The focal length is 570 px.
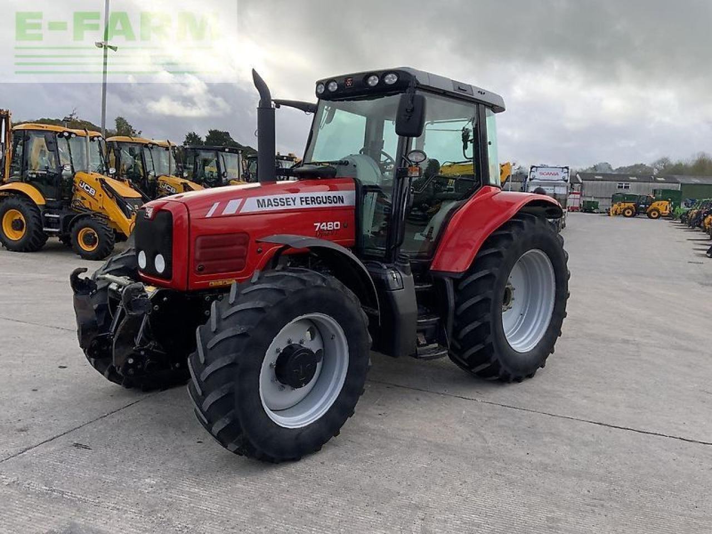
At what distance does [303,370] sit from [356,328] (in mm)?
390

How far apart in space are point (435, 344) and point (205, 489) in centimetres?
194

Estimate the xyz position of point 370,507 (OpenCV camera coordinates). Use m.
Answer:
(0.07, 1.14, 2.69)

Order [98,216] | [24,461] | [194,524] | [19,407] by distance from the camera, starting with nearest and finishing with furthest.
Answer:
[194,524] < [24,461] < [19,407] < [98,216]

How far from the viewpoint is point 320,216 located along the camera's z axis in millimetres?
3676

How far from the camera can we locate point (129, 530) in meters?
2.44

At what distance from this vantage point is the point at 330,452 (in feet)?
10.5

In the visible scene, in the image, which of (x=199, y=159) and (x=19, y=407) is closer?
(x=19, y=407)

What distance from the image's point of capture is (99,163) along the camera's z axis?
1184 centimetres

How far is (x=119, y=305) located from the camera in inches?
140

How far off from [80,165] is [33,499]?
33.2 ft

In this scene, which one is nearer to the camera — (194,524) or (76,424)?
(194,524)

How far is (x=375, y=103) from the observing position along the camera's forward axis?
155 inches

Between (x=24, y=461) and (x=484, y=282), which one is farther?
(x=484, y=282)

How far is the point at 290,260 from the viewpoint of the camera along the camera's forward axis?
361 cm

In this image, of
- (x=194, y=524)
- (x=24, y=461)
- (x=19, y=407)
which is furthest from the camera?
(x=19, y=407)

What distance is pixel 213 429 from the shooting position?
110 inches

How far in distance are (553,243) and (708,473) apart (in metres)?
2.07

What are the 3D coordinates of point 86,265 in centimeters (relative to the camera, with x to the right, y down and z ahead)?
(-470, -2, 988)

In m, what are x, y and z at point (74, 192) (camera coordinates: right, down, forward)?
(-5.46, -1.44, 10.99)

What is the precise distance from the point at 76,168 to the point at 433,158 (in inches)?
374

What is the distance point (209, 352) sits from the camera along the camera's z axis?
9.14 feet

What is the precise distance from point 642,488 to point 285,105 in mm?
3480
